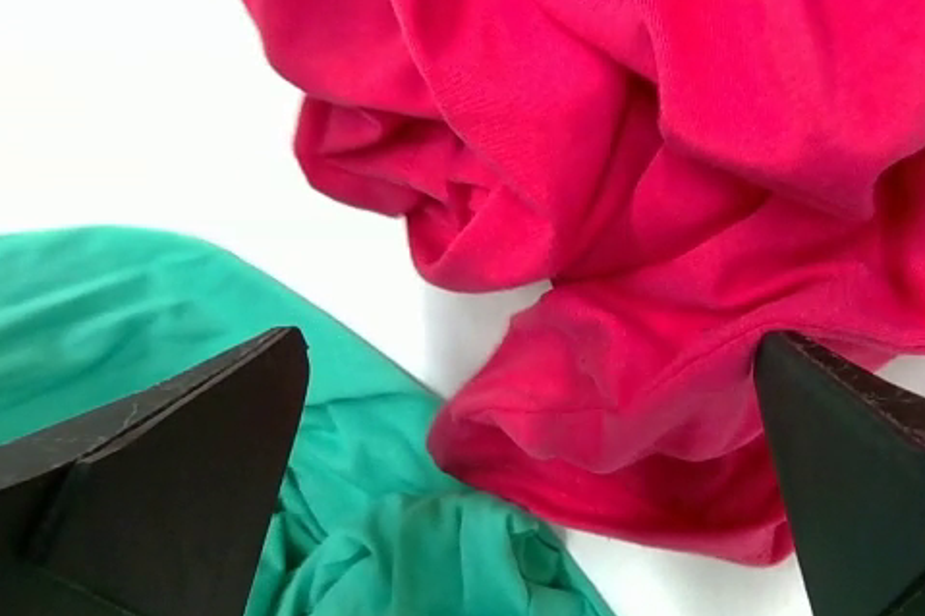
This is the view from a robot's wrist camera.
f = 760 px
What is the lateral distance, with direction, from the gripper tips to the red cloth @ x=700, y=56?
Right: 3.1 centimetres
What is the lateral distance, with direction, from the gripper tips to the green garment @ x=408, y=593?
Left: 4.0 centimetres
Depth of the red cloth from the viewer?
Around 12.9 centimetres
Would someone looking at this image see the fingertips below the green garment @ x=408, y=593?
No
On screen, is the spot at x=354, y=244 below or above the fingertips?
Above
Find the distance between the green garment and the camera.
Around 23.7 centimetres
